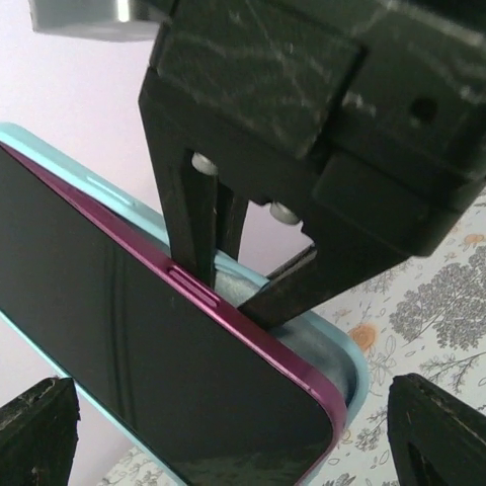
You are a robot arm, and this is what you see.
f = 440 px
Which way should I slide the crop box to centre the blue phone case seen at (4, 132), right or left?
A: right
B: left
B
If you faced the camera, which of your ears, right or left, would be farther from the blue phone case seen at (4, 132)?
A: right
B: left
B
